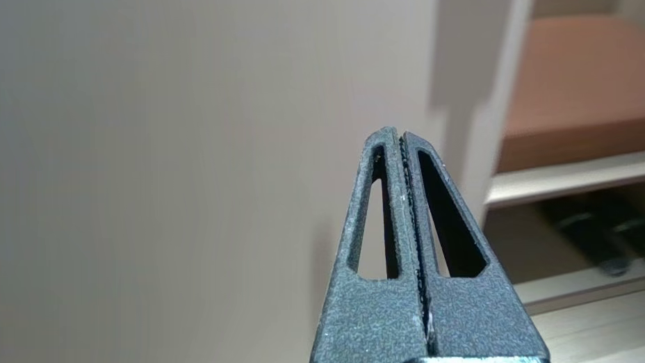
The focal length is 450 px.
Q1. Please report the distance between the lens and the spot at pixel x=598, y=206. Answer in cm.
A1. 114.2 centimeters from the camera.

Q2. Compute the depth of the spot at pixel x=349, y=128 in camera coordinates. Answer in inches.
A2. 18.6 inches or so.

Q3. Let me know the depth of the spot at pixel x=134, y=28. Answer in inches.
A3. Approximately 14.6 inches.

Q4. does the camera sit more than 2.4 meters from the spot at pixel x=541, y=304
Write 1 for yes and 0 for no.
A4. 0

